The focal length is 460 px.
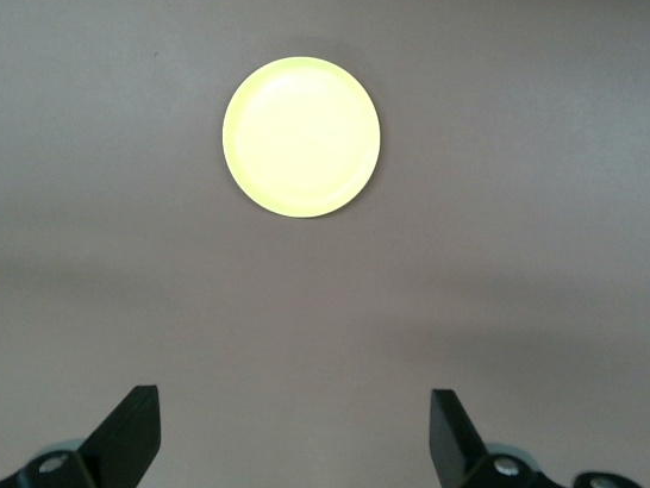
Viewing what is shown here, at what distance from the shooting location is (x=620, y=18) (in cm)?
51.5

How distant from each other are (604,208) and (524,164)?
114mm

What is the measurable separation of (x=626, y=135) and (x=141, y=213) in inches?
23.71

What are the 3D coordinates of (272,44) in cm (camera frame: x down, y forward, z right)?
(-23.6, 53.7, -6.2)

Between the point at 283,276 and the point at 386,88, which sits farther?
the point at 283,276

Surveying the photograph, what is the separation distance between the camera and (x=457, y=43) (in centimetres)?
52.8

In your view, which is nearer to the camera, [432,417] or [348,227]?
[432,417]

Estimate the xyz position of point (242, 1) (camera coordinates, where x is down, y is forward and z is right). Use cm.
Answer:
(-28.3, 52.9, -9.7)

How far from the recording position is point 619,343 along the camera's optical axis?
58.8cm

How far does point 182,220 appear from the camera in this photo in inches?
22.93

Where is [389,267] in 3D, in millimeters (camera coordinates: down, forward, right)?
(29, 582, 82)

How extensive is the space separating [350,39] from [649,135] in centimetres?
37.4

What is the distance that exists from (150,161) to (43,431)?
1.355ft

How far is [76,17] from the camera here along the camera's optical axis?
0.540 meters

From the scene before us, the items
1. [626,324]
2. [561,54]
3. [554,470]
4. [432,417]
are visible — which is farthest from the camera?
[554,470]

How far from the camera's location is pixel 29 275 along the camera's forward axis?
1.986 ft

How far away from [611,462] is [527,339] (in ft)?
0.705

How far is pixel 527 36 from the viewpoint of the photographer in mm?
523

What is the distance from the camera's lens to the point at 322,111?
0.547 metres

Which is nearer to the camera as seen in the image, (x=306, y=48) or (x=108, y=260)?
(x=306, y=48)

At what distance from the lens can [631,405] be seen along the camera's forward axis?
1.981ft

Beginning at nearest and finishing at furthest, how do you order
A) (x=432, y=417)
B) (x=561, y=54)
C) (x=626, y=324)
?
1. (x=432, y=417)
2. (x=561, y=54)
3. (x=626, y=324)

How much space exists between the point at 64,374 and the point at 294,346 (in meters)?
0.318
